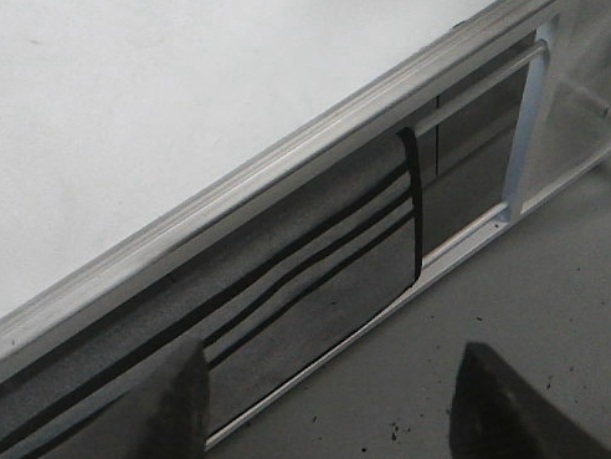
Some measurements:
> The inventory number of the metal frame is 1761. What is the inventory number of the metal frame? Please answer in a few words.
1761
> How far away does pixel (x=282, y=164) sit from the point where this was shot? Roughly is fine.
around 34 centimeters
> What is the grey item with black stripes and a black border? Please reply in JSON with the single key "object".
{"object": "cloth"}
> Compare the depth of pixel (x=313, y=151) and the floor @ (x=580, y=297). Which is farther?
the floor @ (x=580, y=297)
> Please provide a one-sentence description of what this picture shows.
The picture shows a white tabletop with a metallic edge, beneath which a grey cloth with black stripes hangs on a metal frame above a grey surface, with the dark, blurred fingers of a gripper at the bottom.
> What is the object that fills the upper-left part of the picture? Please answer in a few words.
A white tabletop
